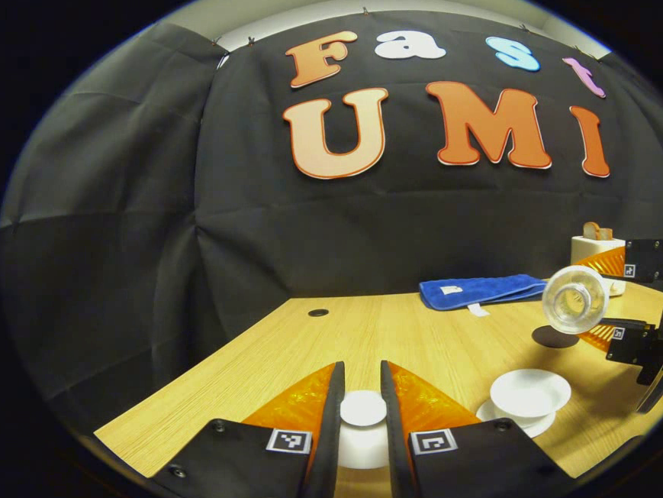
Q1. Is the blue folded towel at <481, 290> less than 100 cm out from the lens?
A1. yes

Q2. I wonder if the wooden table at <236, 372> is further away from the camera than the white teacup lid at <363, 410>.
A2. yes

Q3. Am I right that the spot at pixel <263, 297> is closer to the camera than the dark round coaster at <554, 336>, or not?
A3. no

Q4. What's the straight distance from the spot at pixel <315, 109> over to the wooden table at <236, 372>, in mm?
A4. 797 mm

